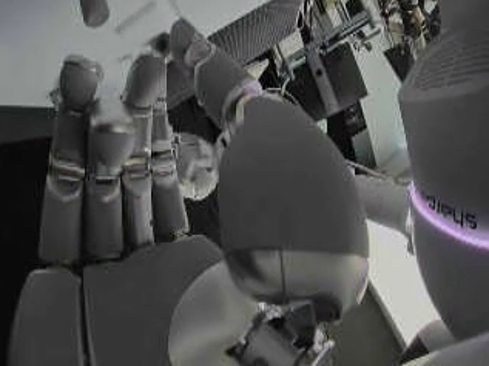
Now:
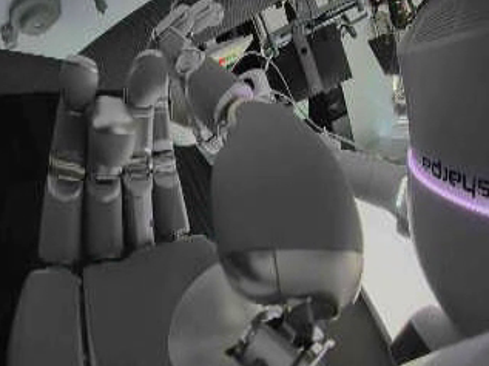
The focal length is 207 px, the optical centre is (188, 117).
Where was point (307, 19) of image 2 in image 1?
[321, 41]
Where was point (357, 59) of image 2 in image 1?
[372, 73]
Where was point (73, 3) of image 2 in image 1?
[112, 70]
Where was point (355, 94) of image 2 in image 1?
[373, 107]
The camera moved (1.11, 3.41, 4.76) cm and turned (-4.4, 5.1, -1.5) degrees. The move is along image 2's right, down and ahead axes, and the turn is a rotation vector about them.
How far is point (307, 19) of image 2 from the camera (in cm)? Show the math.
In image 1: (321, 41)
Lens distortion: too large to triangulate
Estimated depth ≈ 105.4 cm
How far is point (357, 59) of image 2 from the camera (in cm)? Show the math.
In image 1: (372, 73)
Lens distortion: too large to triangulate
Estimated depth ≈ 247.1 cm
